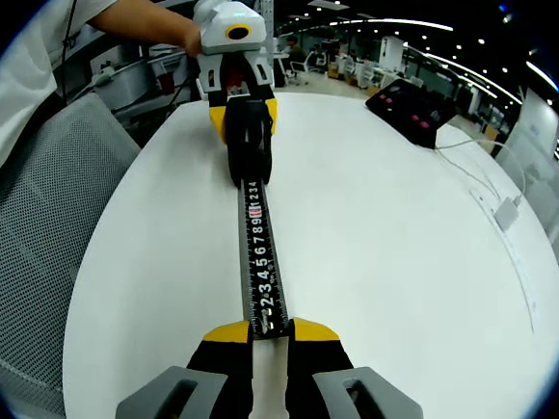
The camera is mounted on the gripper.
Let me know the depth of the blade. 146 mm
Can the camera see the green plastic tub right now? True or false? false
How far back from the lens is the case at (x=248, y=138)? 193 mm
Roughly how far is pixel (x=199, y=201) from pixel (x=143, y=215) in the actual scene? 66 mm
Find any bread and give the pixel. No bread in view, so I can't say.
